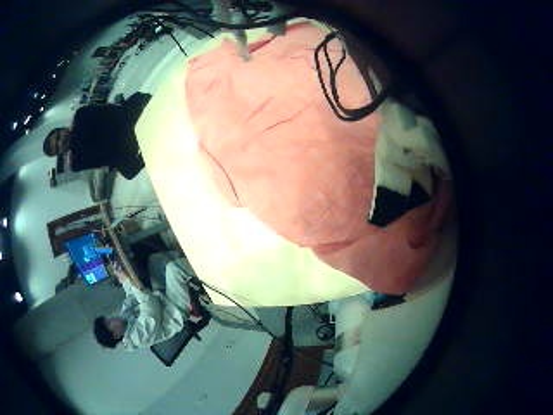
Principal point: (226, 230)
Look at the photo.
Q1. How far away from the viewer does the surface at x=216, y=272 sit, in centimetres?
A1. Approximately 37.2 centimetres.

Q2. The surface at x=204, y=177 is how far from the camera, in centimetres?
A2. Approximately 28.6 centimetres.

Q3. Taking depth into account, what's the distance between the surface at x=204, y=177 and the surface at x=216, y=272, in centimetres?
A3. Approximately 26.4 centimetres.

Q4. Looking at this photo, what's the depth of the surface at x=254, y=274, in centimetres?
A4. Approximately 30.4 centimetres.

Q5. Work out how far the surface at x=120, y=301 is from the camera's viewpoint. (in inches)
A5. Approximately 56.0 inches.

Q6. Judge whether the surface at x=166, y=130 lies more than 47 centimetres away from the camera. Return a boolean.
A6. False

